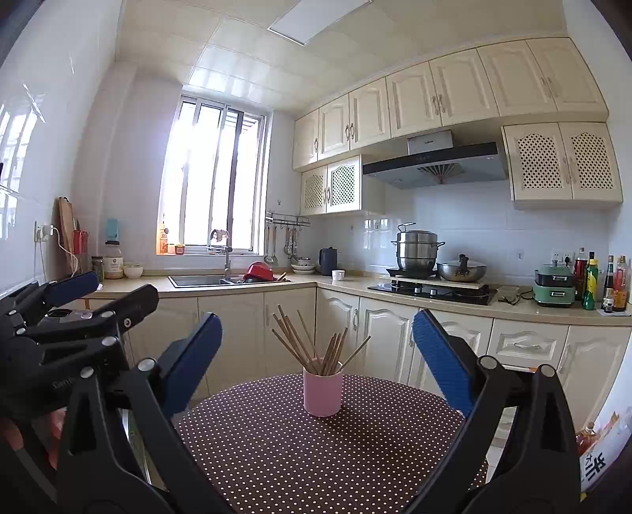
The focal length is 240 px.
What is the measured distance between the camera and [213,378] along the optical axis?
1273 mm

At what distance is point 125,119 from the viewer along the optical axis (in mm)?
1309

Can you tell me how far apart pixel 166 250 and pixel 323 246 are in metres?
1.615

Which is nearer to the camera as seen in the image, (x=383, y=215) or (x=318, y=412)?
(x=318, y=412)

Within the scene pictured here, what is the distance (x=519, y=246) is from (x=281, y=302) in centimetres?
169.8

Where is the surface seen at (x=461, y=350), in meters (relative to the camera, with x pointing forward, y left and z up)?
(0.075, -0.056, -0.041)

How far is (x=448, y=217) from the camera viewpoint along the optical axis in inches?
64.61

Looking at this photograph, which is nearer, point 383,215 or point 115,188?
point 115,188

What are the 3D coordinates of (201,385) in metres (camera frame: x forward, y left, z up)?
(1.215, 0.720, -0.886)

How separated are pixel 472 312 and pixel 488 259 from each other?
0.655 meters

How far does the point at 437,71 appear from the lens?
46.82 inches

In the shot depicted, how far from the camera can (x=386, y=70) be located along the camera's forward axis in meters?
1.484

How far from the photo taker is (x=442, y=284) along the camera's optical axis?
4.019 ft

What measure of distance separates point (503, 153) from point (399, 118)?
0.751 m

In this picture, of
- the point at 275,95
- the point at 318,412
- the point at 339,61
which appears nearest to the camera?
the point at 318,412

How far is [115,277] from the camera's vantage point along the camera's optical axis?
1.233m

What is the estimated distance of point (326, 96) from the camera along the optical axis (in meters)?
2.003

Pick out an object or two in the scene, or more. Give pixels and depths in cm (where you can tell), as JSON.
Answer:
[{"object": "pink cup", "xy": [322, 392], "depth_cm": 42.6}, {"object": "polka-dot round table", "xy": [316, 455]}]
